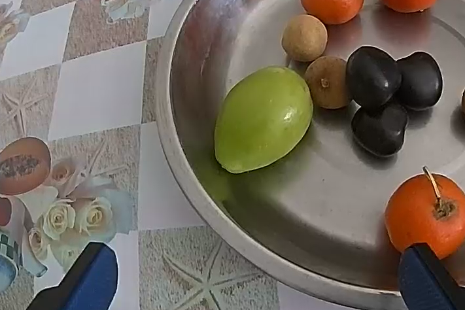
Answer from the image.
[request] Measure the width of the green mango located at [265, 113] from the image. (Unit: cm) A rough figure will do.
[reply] Best guess: 5 cm.
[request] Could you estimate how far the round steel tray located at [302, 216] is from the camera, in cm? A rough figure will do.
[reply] The round steel tray located at [302, 216] sits about 18 cm away.
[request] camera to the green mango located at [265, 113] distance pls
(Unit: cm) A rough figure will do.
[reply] Approximately 18 cm.
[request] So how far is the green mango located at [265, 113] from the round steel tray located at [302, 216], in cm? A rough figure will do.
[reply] Around 5 cm.
